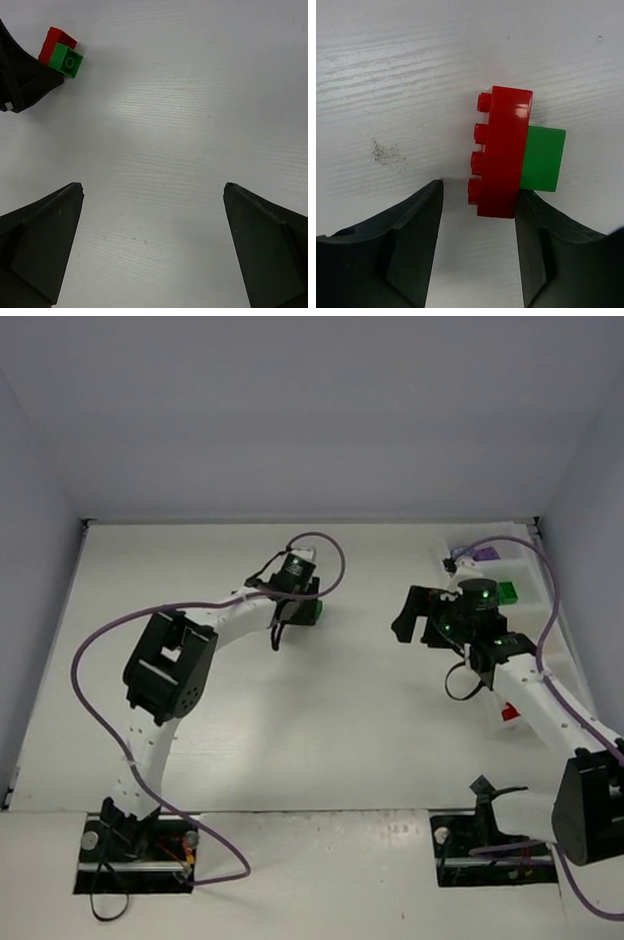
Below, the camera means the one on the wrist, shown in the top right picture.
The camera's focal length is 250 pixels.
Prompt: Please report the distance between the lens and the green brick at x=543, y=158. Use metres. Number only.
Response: 0.118

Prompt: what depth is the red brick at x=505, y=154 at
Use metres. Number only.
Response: 0.118

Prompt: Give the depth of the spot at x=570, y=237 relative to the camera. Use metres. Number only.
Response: 0.066

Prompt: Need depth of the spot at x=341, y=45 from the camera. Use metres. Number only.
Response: 0.133

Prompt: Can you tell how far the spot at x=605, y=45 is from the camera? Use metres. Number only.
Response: 0.137

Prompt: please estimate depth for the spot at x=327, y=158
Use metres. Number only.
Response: 0.144

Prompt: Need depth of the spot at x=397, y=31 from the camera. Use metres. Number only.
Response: 0.133

